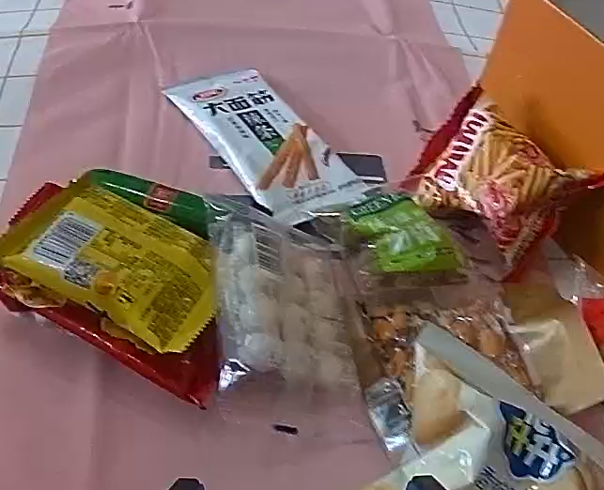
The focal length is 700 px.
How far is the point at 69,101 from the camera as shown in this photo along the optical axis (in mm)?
407

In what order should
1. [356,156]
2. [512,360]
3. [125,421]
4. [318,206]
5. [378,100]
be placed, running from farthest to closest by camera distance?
[378,100] > [356,156] > [318,206] > [512,360] > [125,421]

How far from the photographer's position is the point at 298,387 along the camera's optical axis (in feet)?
0.97

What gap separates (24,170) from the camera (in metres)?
0.36

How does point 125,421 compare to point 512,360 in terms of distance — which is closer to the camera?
point 125,421

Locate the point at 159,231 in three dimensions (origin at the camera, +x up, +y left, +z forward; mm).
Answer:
(6, 61, 296)

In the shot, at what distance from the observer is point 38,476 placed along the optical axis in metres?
0.25

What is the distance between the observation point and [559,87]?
1.158ft

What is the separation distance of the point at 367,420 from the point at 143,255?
116 millimetres

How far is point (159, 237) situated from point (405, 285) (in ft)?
0.36

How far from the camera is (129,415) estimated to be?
273mm

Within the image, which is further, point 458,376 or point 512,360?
point 512,360

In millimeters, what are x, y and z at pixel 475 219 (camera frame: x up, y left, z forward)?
(15, -91, 361)

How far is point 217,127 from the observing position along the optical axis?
1.279 ft

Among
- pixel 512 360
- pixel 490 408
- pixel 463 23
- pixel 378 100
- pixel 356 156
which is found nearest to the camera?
pixel 490 408

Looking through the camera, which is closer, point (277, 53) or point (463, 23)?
point (277, 53)

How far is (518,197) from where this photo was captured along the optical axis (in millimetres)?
333

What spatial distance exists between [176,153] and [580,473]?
266mm

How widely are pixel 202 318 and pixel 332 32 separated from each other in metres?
0.29

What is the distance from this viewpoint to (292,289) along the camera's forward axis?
0.967 feet

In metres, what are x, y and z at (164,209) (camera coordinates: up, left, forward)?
(0.017, 0.064, 0.328)

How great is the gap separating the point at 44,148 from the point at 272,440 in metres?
0.21

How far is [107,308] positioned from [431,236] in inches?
5.79
